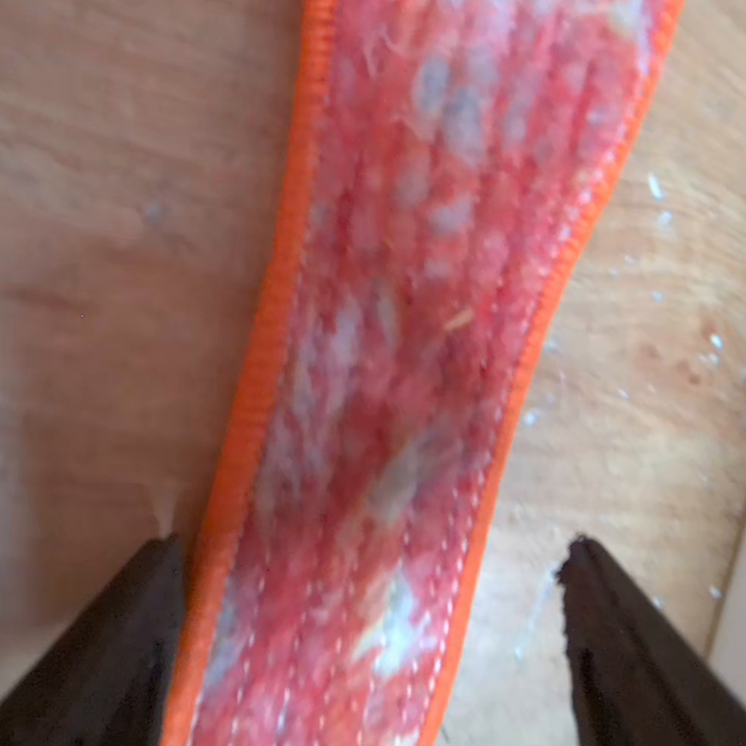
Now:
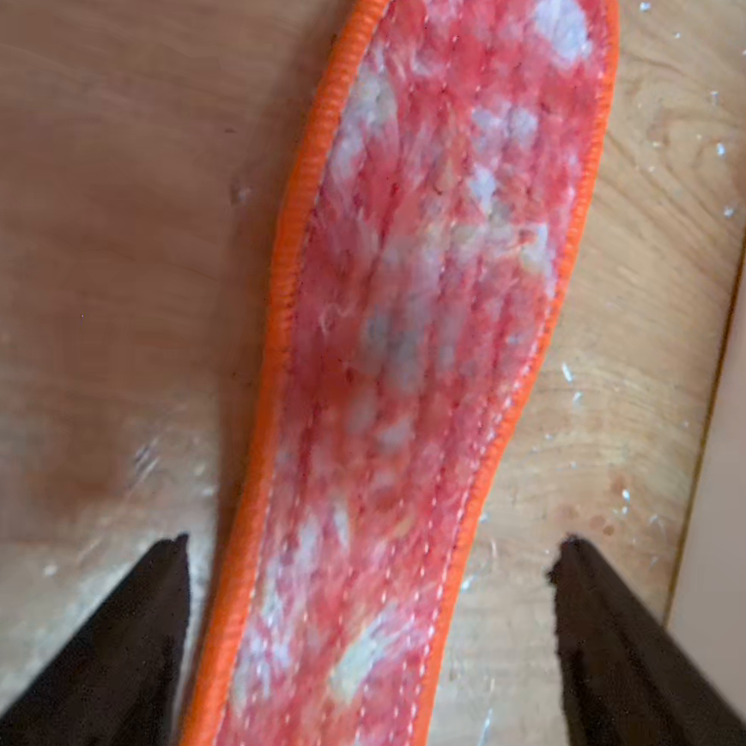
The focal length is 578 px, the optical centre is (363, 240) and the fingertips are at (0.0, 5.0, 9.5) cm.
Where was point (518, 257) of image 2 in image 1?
[606, 14]
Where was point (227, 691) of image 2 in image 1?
[252, 489]
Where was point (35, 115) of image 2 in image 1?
out of view
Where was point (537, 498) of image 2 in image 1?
[615, 330]
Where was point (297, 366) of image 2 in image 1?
[337, 106]
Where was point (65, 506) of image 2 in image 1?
[67, 258]
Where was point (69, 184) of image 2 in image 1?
out of view
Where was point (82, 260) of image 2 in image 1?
out of view
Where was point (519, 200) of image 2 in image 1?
out of view
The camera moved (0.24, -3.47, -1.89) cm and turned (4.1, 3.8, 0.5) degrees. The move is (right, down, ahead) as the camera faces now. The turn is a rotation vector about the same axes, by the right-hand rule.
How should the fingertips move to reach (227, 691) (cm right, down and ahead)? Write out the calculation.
Match in image 1: (252, 489)
Lens distortion: small, but non-square pixels can throw off triangulation
Estimated depth ≈ 11.3 cm
Right of the camera ≈ -2.7 cm
Down from the camera ≈ 8.3 cm
From the fingertips = (right, down, depth) − fingertips = (-2.7, 8.3, 11.3) − (0.0, 5.0, 9.5) = (-2.7, 3.3, 1.8) cm
Between the fingers? no
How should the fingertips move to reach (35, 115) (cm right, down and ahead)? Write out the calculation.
Match in image 1: out of view, so can't triangulate
Estimated depth ≈ 9.8 cm
Right of the camera = (x − centre x) × depth / focal length = (35 − 363) × 9.8 / 578 = -5.6 cm
Down from the camera = (y − centre y) × depth / focal length = (115 − 240) × 9.8 / 578 = -2.1 cm
From the fingertips = (right, down, depth) − fingertips = (-5.6, -2.1, 9.8) − (0.0, 5.0, 9.5) = (-5.6, -7.1, 0.3) cm
Between the fingers? no
